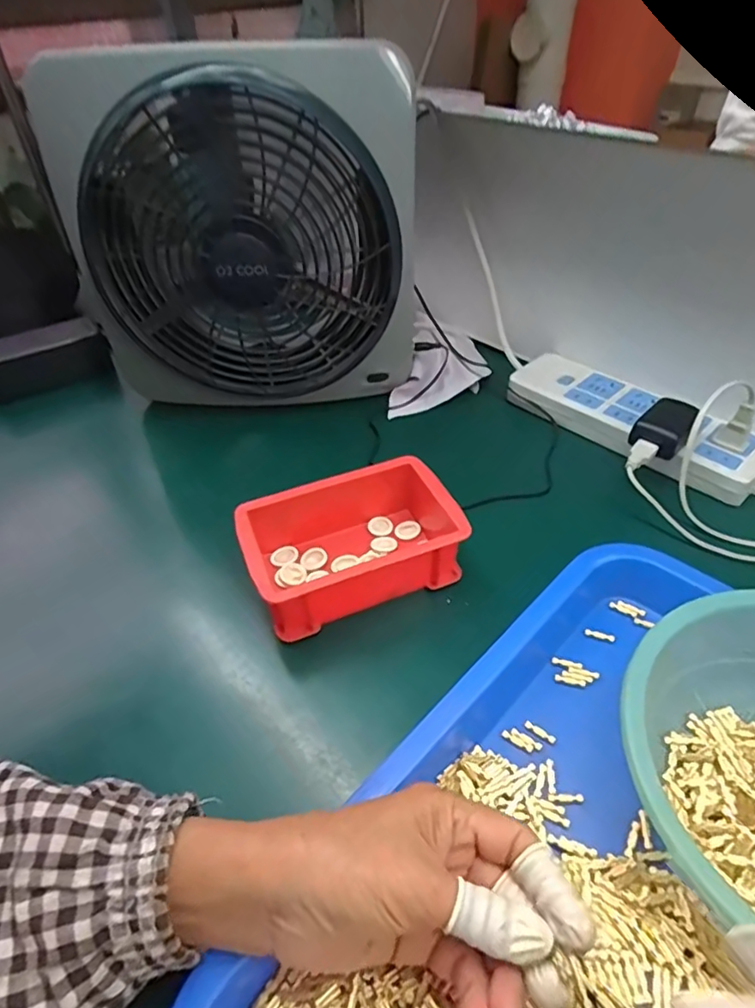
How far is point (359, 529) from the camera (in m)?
0.379
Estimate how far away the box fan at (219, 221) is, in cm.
51.0
